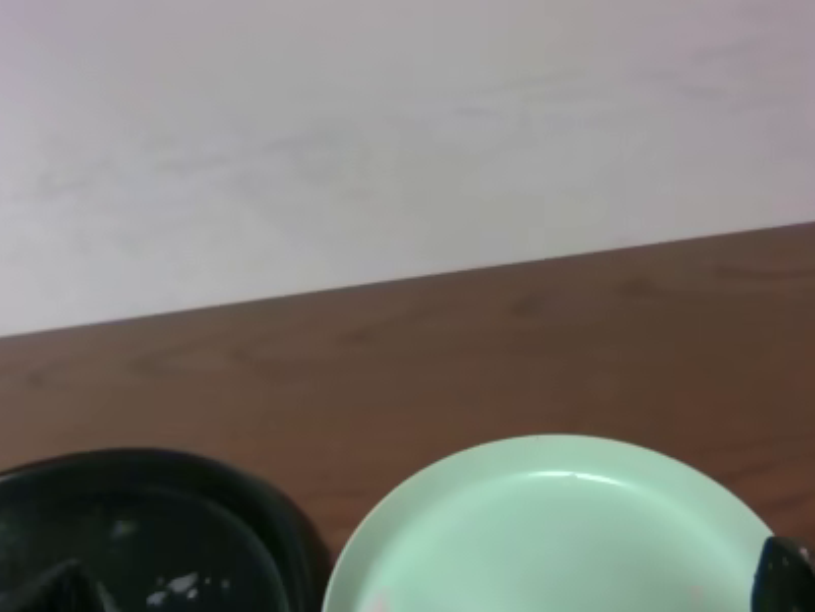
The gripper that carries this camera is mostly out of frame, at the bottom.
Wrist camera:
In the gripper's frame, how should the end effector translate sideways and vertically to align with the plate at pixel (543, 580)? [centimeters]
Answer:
right 5.8 cm and down 13.6 cm
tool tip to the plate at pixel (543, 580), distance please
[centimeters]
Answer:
21.3 cm
